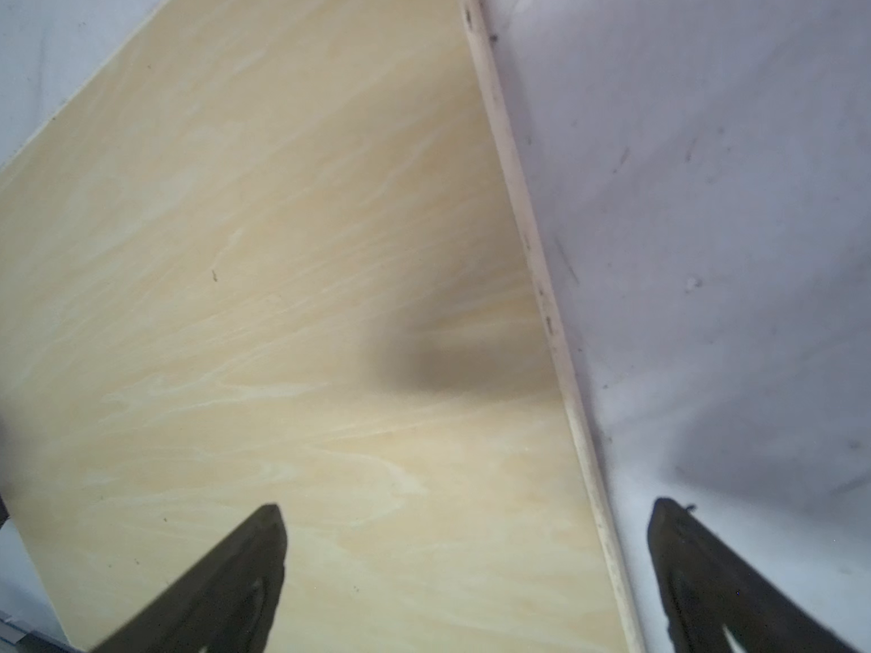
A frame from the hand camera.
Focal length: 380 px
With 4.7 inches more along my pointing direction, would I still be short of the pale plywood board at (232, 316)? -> Nope
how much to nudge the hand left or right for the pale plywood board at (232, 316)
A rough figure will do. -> Left 9 centimetres
